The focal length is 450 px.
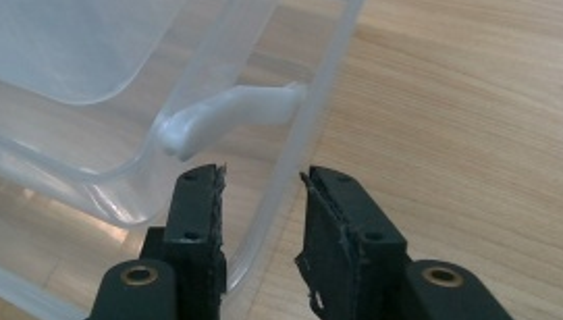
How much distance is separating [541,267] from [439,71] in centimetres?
11.7

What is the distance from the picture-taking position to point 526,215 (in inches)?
8.99

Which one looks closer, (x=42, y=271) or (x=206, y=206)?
(x=206, y=206)

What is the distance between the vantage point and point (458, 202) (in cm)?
23.0

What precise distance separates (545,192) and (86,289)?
224 millimetres

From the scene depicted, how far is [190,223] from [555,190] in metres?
0.215

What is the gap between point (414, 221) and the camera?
0.224m

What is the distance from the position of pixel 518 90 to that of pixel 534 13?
0.065 m

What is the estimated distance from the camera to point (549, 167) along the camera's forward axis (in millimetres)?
243

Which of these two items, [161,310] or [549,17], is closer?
[161,310]

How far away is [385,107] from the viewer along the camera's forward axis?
259 mm

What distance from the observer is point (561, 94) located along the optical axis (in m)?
0.267

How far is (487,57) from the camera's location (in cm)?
28.0

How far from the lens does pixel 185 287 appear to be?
0.247 feet

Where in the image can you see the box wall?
[308, 113]

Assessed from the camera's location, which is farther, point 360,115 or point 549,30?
point 549,30

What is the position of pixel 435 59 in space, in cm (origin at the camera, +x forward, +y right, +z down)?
(27.9, 8.8, -5.9)

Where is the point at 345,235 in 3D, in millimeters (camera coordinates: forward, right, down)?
(80, 11, 13)
